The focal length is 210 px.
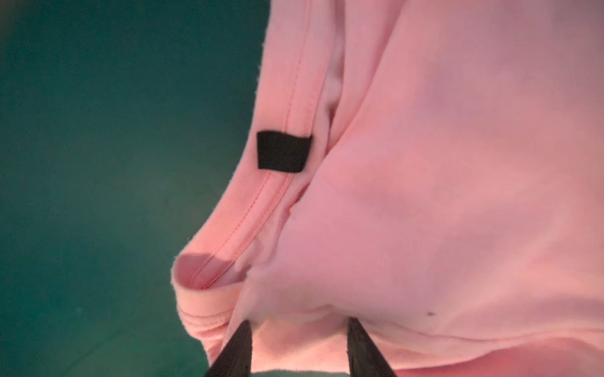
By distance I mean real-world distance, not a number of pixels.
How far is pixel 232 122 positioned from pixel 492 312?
0.445 feet

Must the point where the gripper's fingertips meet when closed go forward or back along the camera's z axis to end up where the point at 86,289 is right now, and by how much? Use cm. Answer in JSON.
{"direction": "forward", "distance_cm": 3.3}

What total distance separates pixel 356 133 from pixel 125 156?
4.40 inches

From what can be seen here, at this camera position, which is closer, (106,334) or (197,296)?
(197,296)

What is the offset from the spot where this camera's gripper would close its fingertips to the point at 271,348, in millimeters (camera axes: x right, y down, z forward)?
(-13, 18, 4)

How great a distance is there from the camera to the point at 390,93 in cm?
7.3

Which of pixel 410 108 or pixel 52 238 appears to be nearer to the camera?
pixel 410 108

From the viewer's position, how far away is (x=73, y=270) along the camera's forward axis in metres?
0.126

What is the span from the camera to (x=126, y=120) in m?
0.102

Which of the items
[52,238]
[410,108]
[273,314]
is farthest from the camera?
[52,238]

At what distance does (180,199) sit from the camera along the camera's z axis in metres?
0.106

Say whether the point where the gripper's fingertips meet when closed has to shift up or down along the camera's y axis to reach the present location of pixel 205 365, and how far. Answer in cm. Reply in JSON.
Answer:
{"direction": "down", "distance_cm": 4.6}

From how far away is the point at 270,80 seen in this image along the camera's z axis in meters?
0.078

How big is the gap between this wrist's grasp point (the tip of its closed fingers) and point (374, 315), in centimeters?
3.3

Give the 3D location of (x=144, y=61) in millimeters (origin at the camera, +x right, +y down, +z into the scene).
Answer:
(-70, -55, 95)

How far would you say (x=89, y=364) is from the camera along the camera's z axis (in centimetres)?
14.0

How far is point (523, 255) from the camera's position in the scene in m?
0.079

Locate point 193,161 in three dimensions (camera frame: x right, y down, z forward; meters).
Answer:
(-0.051, -0.014, 0.101)

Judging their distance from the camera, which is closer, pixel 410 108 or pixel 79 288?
pixel 410 108

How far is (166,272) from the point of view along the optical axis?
0.381 ft

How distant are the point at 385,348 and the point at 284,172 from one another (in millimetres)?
87

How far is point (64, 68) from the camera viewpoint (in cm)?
10.1

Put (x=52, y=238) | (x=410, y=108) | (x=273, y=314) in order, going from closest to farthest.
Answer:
(x=410, y=108)
(x=273, y=314)
(x=52, y=238)

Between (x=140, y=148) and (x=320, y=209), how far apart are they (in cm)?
9.2

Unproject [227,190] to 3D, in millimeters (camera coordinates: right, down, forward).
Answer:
(-32, -1, 94)

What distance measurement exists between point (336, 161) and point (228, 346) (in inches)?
2.86

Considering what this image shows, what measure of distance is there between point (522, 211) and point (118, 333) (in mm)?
214
